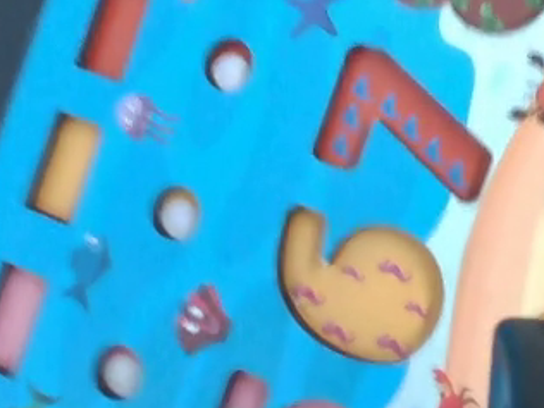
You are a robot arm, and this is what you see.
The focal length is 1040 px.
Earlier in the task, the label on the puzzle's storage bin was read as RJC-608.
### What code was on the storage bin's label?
RJC-608

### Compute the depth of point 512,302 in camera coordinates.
208 mm

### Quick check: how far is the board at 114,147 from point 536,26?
100 mm

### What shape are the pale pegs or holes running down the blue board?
They look round.

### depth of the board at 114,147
247 mm

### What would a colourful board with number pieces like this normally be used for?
Teaching children numbers and counting

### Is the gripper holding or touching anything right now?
Nothing that can be seen

